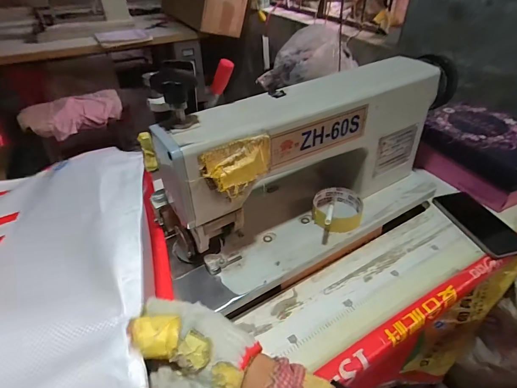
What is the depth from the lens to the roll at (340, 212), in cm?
53.9
